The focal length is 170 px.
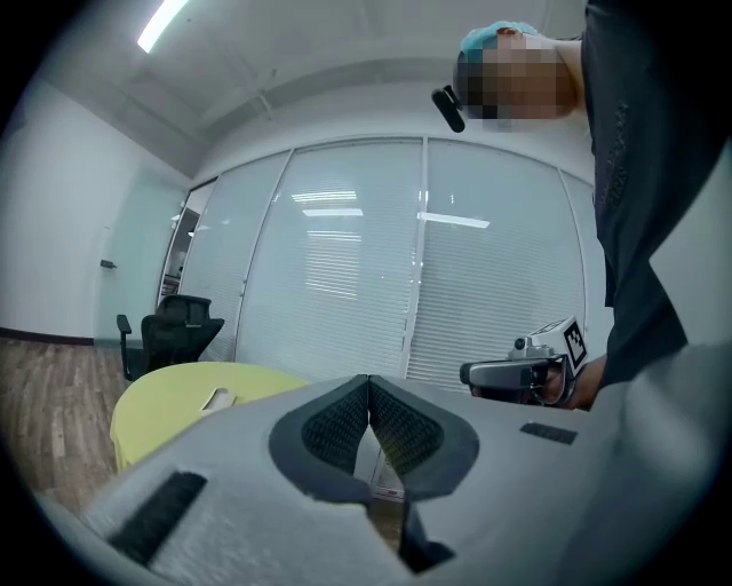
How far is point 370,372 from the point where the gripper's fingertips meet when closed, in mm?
806

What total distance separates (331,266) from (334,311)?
261 mm

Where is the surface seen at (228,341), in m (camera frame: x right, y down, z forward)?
(-1.006, 0.364, 1.049)

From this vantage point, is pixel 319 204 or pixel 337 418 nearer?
pixel 337 418

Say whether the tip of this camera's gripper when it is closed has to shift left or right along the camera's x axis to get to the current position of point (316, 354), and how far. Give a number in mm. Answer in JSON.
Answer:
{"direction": "left", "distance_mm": 279}

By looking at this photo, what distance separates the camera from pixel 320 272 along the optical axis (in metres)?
0.97

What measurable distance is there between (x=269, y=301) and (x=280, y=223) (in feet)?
1.80

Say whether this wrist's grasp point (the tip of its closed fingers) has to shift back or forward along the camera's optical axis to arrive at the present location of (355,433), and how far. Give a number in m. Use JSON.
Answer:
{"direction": "back", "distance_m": 0.028}

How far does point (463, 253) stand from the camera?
0.83 meters

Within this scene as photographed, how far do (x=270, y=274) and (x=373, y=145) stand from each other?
46.87 inches

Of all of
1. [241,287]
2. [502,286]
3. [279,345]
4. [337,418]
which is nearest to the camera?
[337,418]

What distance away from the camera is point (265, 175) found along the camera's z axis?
1.24 metres

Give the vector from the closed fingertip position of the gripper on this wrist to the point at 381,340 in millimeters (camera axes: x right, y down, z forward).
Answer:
(72, 190, 738)

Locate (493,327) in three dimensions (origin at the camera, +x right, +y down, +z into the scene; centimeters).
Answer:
(64.0, 17.9, 74.1)

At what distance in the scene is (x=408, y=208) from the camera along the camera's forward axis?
3.048 feet

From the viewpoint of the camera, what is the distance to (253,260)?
109.9 cm

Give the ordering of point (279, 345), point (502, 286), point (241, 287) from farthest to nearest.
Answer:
point (241, 287) > point (279, 345) > point (502, 286)

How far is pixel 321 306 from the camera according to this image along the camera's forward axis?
0.94 meters

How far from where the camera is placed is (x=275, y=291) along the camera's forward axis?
1019 mm

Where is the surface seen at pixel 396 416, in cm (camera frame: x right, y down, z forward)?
(1.6, 6.3, 7.6)

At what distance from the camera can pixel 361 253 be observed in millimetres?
941

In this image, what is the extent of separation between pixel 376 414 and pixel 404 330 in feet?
2.54

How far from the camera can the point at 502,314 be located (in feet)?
2.43

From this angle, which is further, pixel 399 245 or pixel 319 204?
pixel 319 204

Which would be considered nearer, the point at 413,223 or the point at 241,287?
the point at 413,223

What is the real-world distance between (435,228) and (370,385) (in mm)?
959

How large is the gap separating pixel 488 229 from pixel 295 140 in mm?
1750
